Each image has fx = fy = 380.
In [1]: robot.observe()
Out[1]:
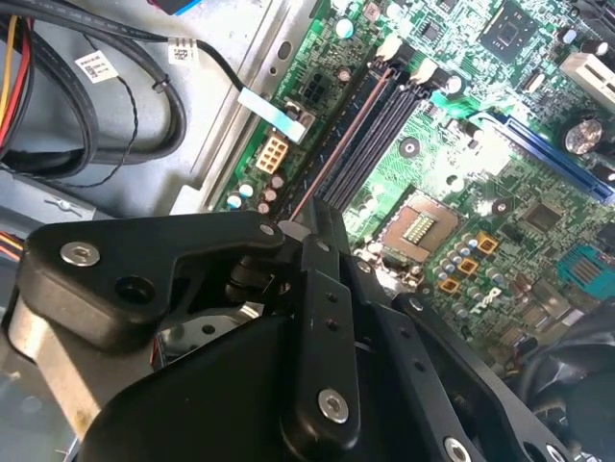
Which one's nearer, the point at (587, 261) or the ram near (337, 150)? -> the ram near (337, 150)
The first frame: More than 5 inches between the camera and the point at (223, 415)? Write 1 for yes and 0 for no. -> 0
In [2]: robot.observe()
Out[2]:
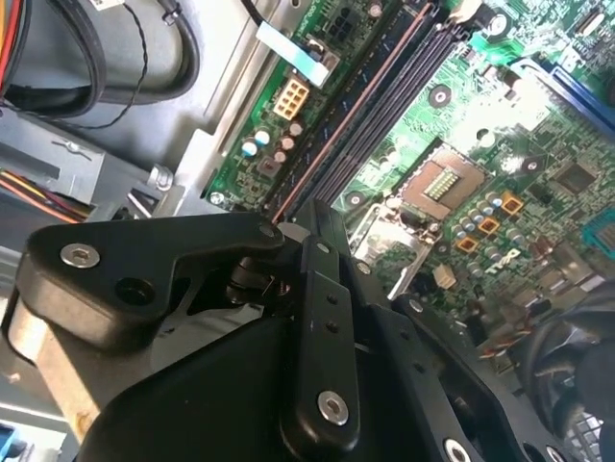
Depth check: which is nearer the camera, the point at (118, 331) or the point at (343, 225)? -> the point at (118, 331)
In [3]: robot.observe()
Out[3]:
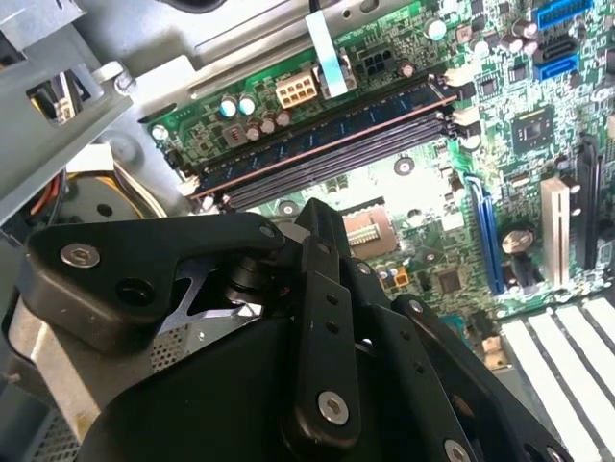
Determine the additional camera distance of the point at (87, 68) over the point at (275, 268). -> 2.8 inches
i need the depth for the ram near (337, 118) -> 7.6 inches
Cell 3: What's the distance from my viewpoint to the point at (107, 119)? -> 6.8 inches
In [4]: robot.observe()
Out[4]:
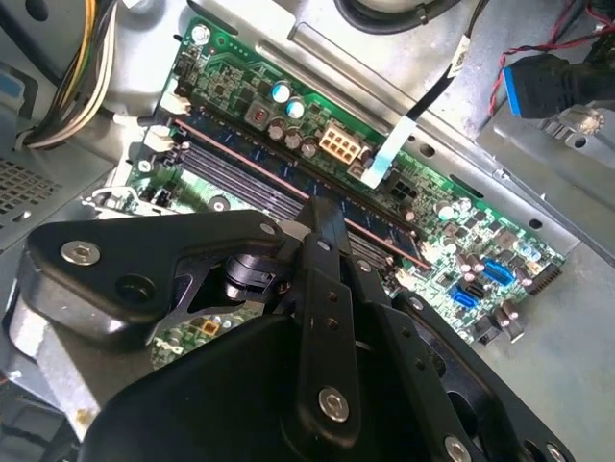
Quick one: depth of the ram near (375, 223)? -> 7.5 inches
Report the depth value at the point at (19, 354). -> 2.9 inches
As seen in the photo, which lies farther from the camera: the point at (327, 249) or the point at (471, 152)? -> the point at (471, 152)
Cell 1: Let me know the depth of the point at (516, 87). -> 8.0 inches
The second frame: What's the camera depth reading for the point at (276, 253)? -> 4.3 inches
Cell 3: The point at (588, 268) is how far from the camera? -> 10.3 inches
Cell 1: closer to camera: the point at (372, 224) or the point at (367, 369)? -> the point at (367, 369)
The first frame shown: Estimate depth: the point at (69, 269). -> 2.6 inches
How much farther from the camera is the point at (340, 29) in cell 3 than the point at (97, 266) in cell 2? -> 4.6 inches
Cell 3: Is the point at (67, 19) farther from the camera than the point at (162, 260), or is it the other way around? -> the point at (67, 19)
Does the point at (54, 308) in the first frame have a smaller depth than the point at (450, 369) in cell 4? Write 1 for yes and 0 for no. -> 1
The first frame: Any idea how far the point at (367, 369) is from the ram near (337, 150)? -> 4.7 inches
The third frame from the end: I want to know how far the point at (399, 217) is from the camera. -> 9.5 inches
